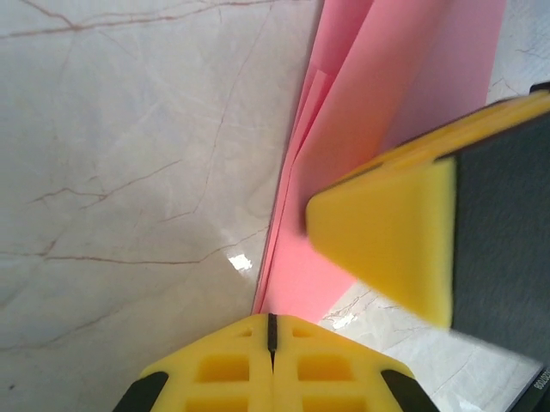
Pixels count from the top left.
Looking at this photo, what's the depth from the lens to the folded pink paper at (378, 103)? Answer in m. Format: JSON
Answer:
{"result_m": 0.104}
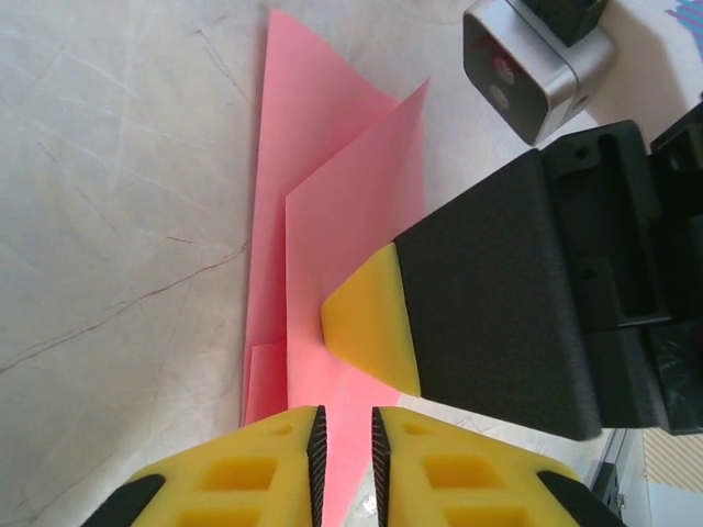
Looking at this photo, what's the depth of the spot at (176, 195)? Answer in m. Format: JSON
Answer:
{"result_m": 0.107}
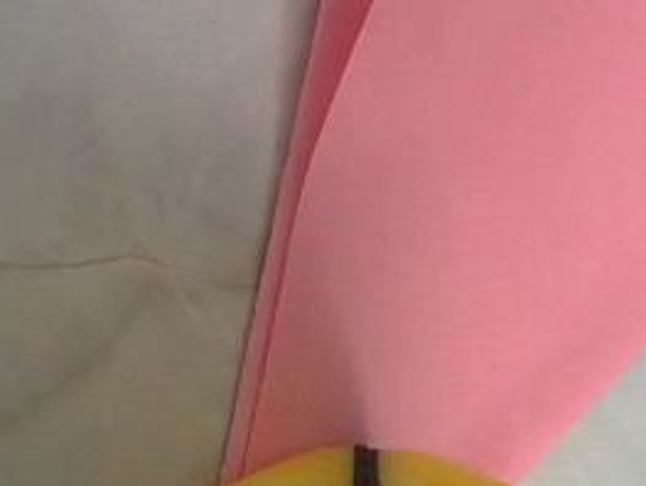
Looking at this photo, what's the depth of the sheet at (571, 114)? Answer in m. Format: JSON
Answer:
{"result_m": 0.095}
